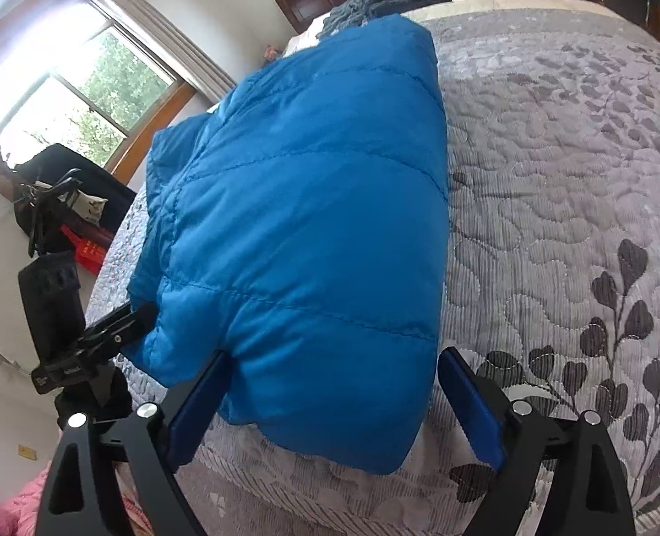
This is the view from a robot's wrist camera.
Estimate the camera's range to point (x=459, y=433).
113 millimetres.

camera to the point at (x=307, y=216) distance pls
97 millimetres.

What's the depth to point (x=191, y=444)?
68 millimetres.

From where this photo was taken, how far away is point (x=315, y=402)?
83 millimetres.

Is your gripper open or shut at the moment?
Open

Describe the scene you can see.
A puffy, stitched blue fabric item lies on a bed with a grey quilted cover patterned with dark leaves. The two black gripper fingers are on either side of its near end. Behind the bed on the left are a window, a dark bag-like item and something red.

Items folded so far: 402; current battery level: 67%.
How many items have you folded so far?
402 items

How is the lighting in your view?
Daylight from the window lights the room well, though the window itself is overexposed.

